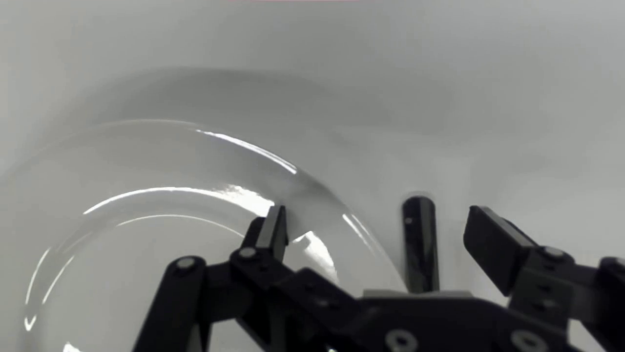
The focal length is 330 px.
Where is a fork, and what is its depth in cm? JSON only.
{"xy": [420, 239], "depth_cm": 16.8}
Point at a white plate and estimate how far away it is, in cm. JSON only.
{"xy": [161, 166], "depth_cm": 17.9}
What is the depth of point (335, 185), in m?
0.173
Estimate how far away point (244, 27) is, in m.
0.173
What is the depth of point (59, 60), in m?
0.187
